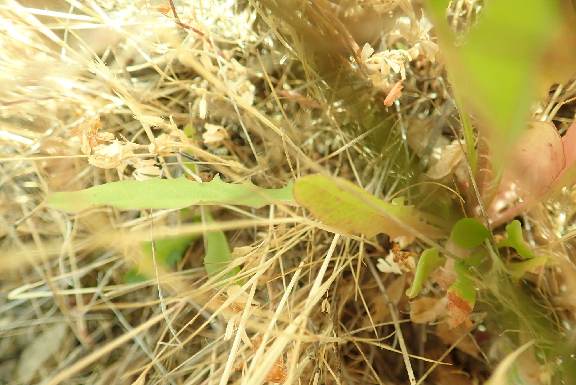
the green stem seen at (466, 130) width across - 0.2 cm
the reddish tinged leaf seen at (536, 159) to the small green leaflet seen at (169, 194) straight line - 8.4 cm
max dimension of the small green leaflet seen at (169, 194) - 5.3 cm
